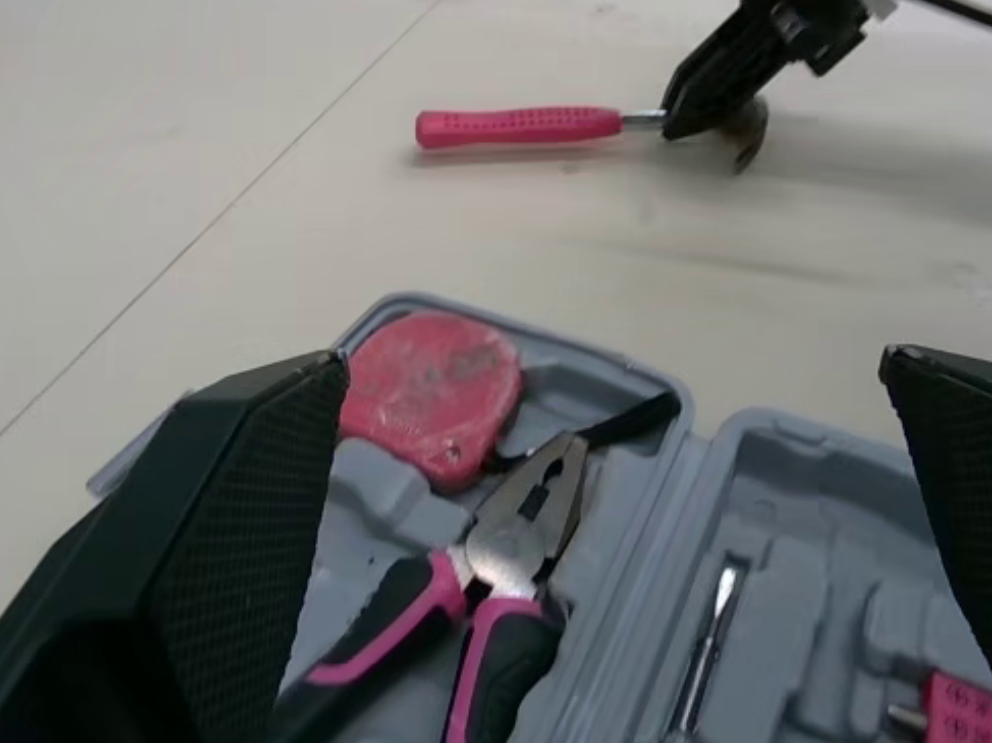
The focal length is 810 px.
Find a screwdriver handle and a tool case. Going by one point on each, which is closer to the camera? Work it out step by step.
Screwdriver handle: pixel (565, 123), depth ≈ 41.6 cm
Tool case: pixel (846, 619), depth ≈ 20.7 cm
Depths: 20.7 < 41.6
Answer: tool case
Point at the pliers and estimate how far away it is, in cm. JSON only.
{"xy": [491, 575], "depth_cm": 21.4}
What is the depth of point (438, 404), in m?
0.257
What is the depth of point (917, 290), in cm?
32.6
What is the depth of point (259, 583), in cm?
7.4
